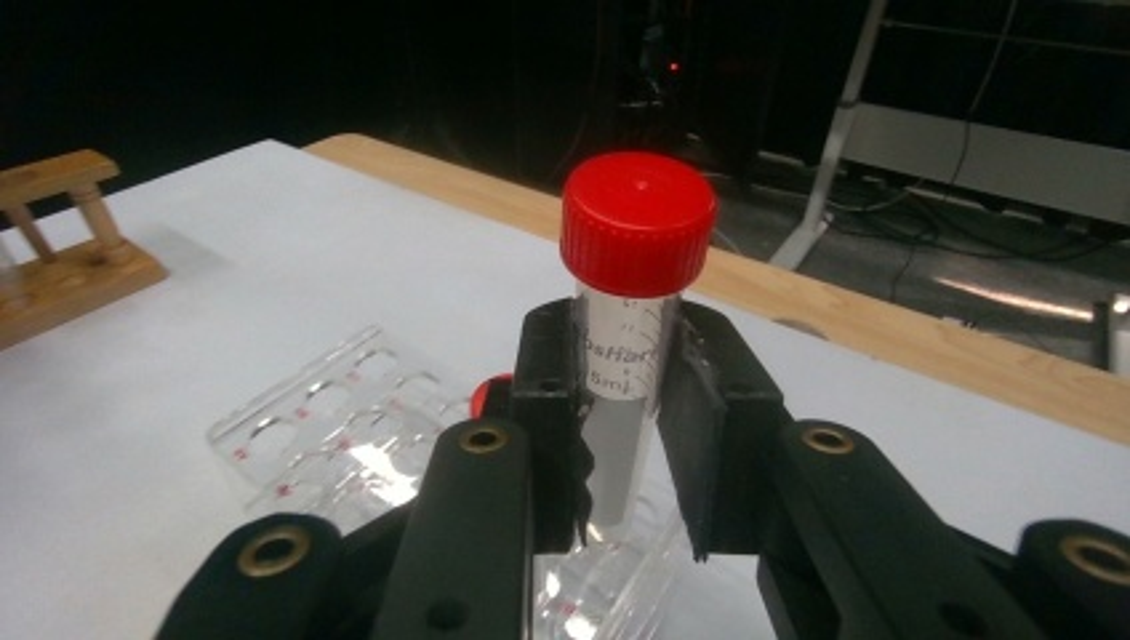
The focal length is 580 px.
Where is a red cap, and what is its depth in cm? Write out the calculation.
Position in the image: (638, 225)
Edge pixels: (564, 220), (711, 229)
Size in the image = √((711 - 564)² + (229 - 220)²) = 147 px
Real size ≈ 1.6 cm
Distance from the camera = focal length × real size / size in the image = 580 × 1.6 / 147 = 6.3 cm
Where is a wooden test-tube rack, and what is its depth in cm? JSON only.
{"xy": [81, 276], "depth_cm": 38.1}
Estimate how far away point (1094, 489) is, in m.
0.276
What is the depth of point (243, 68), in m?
1.172
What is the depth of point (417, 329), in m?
0.364
